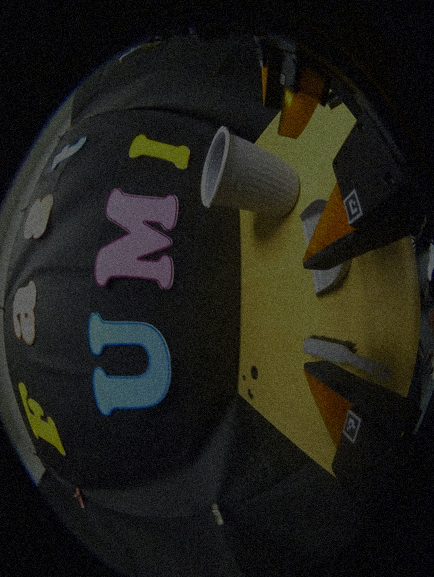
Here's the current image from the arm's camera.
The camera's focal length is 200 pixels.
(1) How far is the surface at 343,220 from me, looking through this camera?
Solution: Close to 0.074 m.
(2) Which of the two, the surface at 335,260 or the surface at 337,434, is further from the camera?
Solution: The surface at 335,260 is deeper.
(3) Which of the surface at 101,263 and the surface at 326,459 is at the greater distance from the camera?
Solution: The surface at 101,263, I'd say.
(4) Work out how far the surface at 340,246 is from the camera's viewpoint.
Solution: I'd say 0.080 m.
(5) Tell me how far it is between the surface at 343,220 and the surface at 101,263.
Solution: Around 0.558 m, point to point.
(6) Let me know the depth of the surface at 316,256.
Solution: Maybe 0.109 m.
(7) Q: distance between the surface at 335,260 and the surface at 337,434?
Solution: Around 0.106 m, point to point.
